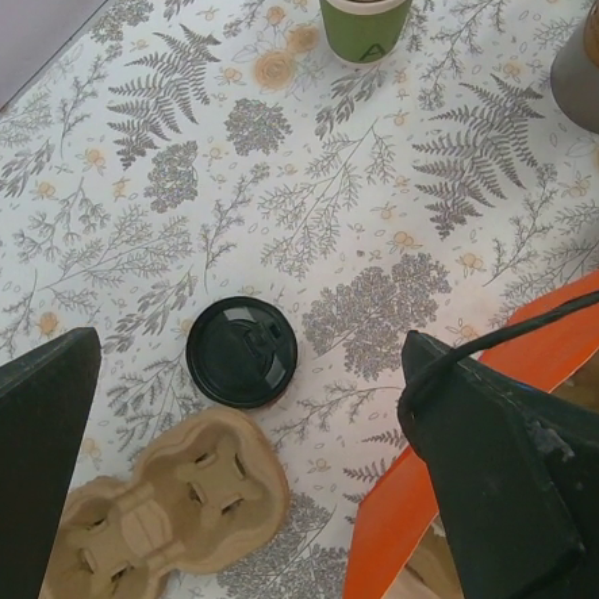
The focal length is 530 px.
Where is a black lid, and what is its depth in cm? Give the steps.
Location: (241, 349)
Edges: (187, 352), (296, 352)
Apparent size = 296 - 187 = 109 px
Actual size ≈ 9.2 cm
Distance from the camera = focal length × actual size / apparent size = 530 × 9.2 / 109 = 44.7 cm
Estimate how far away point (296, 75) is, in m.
0.50
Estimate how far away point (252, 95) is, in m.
0.50
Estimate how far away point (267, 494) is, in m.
0.39
